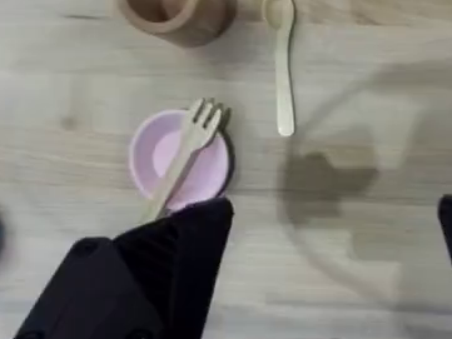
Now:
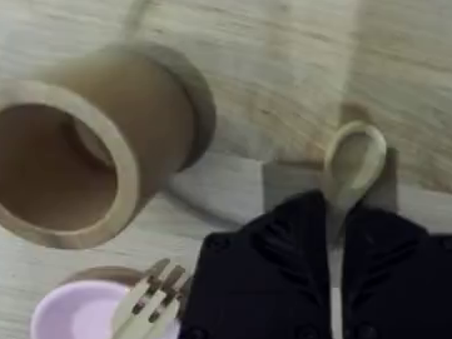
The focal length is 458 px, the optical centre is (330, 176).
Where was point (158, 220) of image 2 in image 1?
[207, 71]
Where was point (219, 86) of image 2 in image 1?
out of view
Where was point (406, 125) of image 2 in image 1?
out of view
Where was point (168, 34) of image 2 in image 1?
out of view
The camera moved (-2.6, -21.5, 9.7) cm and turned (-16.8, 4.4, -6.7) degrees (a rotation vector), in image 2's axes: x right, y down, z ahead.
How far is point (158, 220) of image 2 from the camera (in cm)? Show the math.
In image 1: (207, 71)
Lens distortion: small
With the camera's turn undone = (207, 71) rotated by (16.8, -4.4, 6.7) degrees = (173, -109)
Shift in y = -109 − 220 = -329 px
Pixels from centre = -109 − 176 = -285 px
Depth = (focal length × move down − pixels from centre × move ahead) ÷ shift = (458 × (-21.5) − (-285) × 9.7) ÷ (-329) = (-9847 − (-2764.5)) ÷ (-329) = -7082.5 ÷ (-329) = 21.5 cm
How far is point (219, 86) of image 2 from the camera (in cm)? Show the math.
In image 1: out of view, so can't triangulate
Depth by eye ≈ 18.8 cm
